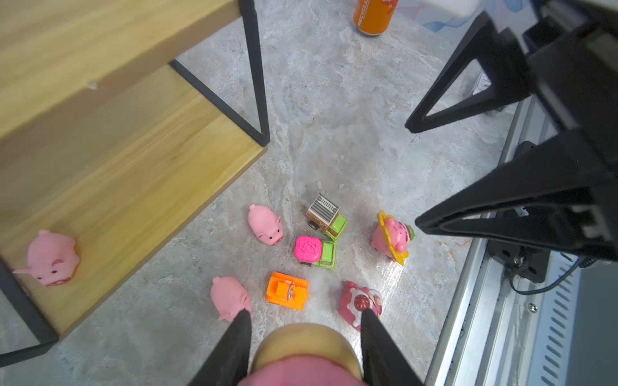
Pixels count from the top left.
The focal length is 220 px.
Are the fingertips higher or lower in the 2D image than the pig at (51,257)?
lower

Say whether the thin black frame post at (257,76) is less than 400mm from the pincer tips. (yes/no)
yes

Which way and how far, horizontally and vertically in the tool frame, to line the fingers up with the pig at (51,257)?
left 236mm / down 51mm

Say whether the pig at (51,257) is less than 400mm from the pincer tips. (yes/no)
yes

